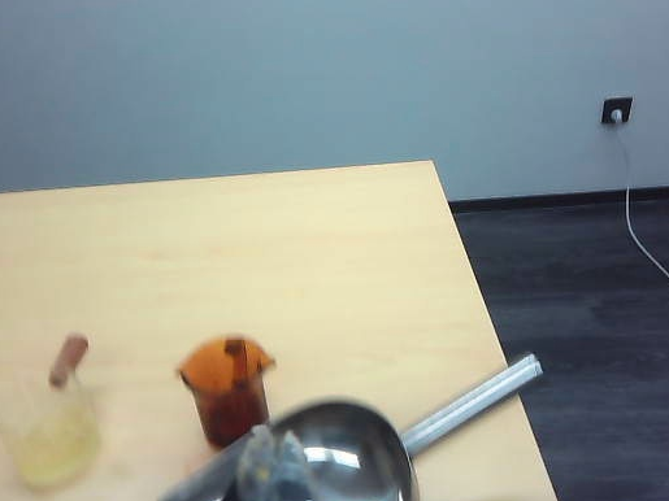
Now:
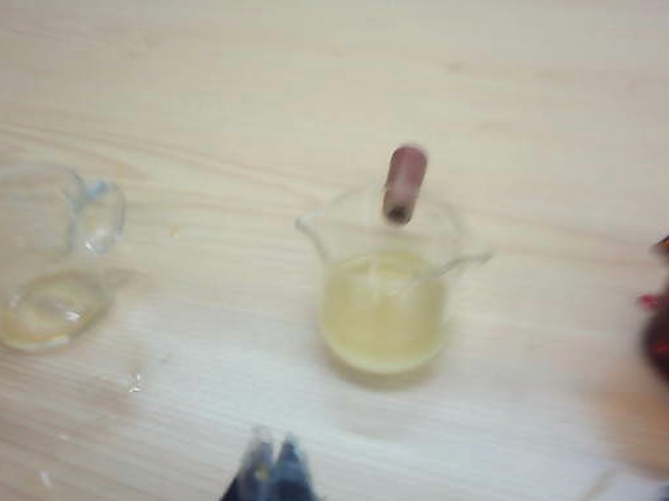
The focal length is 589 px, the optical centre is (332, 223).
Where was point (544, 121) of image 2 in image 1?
[200, 285]
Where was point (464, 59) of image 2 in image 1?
[161, 246]
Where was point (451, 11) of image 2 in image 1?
[163, 208]
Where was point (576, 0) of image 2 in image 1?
[251, 185]
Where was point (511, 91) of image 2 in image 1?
[184, 266]
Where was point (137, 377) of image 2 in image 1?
out of view
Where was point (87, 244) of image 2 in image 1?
out of view
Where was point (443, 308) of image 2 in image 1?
[96, 428]
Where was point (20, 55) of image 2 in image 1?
out of view
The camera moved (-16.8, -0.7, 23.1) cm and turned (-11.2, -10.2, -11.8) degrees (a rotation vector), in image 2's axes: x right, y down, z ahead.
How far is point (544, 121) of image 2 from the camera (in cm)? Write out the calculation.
Match in image 1: (200, 285)
Lens distortion: small
Without the rotation = (200, 285) rotated by (11.2, 10.2, 11.8) degrees = (309, 153)
Disparity in x = 309 - 544 = -235 px
Pixels from centre = 309 - 332 = -23 px
Depth = (focal length × move right - pixels from centre × move ahead) / disparity = (589 × (-16.8) - (-23) × 23.1) / (-235) = (-9895.2 - (-531.3)) / (-235) = -9363.9 / (-235) = 39.8 cm
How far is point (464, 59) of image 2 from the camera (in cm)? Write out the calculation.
Match in image 1: (161, 246)
Lens distortion: small
Without the rotation = (161, 246) rotated by (11.2, 10.2, 11.8) degrees = (279, 107)
Disparity in x = 279 - 464 = -185 px
Pixels from centre = 279 - 332 = -53 px
Depth = (focal length × move right - pixels from centre × move ahead) / disparity = (589 × (-16.8) - (-53) × 23.1) / (-185) = (-9895.2 - (-1224.3)) / (-185) = -8670.9 / (-185) = 46.9 cm
